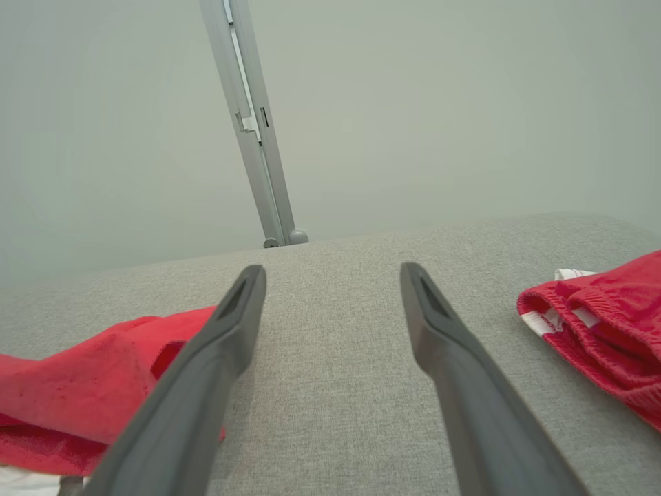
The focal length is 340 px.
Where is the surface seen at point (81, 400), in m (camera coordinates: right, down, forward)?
(-0.129, 0.079, 0.169)

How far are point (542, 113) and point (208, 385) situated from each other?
744 mm

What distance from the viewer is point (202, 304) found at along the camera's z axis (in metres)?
0.328

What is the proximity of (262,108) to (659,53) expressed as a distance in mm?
701

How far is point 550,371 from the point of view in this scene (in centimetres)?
21.8

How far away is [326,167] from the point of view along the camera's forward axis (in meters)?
0.678

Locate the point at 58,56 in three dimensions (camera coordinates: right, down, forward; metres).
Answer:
(-0.482, -0.339, 0.569)

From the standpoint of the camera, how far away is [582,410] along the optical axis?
0.194m

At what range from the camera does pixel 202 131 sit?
0.632m

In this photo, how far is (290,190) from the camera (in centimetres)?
70.3

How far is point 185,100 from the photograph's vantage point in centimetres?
60.6

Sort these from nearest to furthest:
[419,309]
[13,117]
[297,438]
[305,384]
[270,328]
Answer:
[419,309]
[297,438]
[305,384]
[270,328]
[13,117]

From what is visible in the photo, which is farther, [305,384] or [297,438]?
[305,384]

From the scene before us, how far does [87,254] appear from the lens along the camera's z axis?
76.0cm

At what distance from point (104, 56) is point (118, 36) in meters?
0.046

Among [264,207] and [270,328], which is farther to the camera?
[264,207]

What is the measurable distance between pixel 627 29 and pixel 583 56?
7.7 centimetres

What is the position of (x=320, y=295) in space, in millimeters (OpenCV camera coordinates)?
(-9, 45, 320)

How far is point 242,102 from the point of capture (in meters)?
0.615

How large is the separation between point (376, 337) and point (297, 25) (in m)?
0.542

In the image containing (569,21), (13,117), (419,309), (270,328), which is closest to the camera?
(419,309)

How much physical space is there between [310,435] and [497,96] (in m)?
0.641
